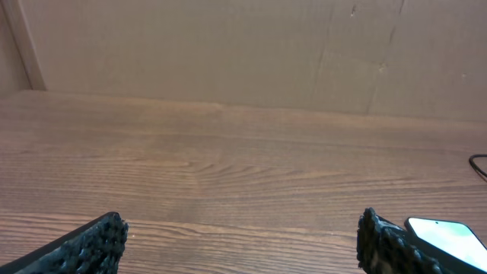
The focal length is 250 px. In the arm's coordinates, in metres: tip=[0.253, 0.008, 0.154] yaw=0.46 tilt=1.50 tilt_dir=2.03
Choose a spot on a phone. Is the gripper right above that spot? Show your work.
Phone: pixel (447, 234)
Spot straight below the gripper: below the image
Gap right in the image ≈ 0.261 m
Gap up in the image ≈ 0.133 m
Image right, in the arm's axes = (cos(yaw), sin(yaw)) = (cos(0.46), sin(0.46)) = (0.896, 0.444)
Image up, in the arm's axes = (-sin(yaw), cos(yaw)) = (-0.444, 0.896)
Move = gap right · image right + gap up · image up = 0.261 · (0.896, 0.444) + 0.133 · (-0.444, 0.896) = (0.175, 0.235) m
Target = tip + move = (0.253, 0.008) + (0.175, 0.235) = (0.428, 0.243) m
Length of the move = √(0.175² + 0.235²) = 0.293 m
Lined up (within 0.02 m)? 0.293 ≥ 0.02, so no
